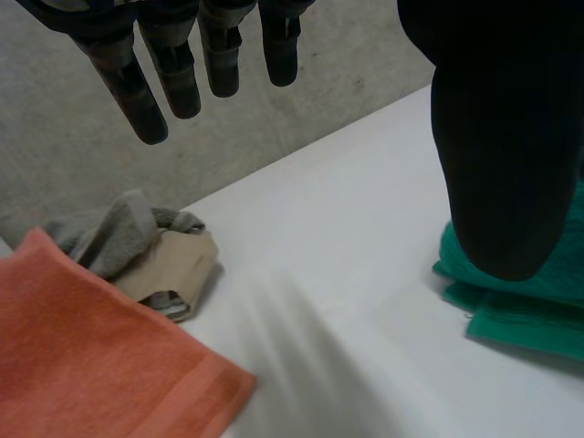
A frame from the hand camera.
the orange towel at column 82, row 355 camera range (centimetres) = 36.2
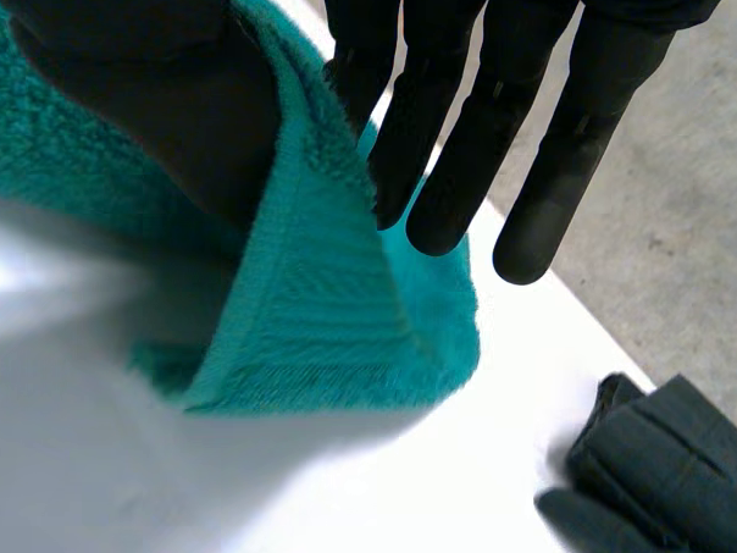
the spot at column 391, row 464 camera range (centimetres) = 17.2
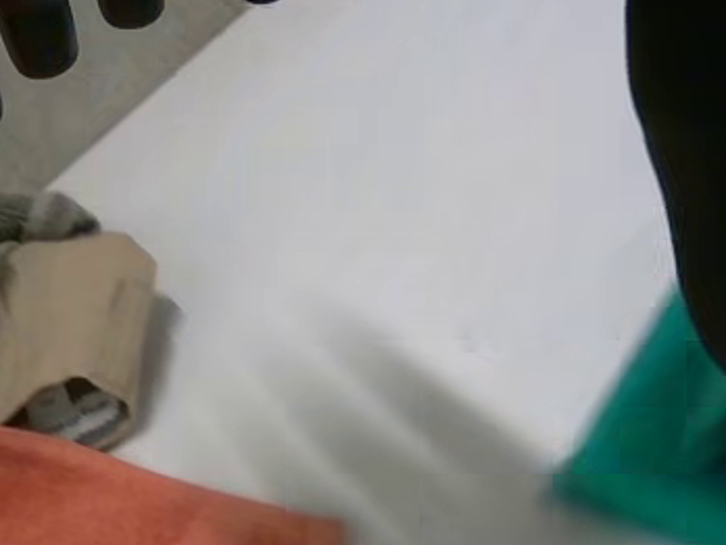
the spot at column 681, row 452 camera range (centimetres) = 21.5
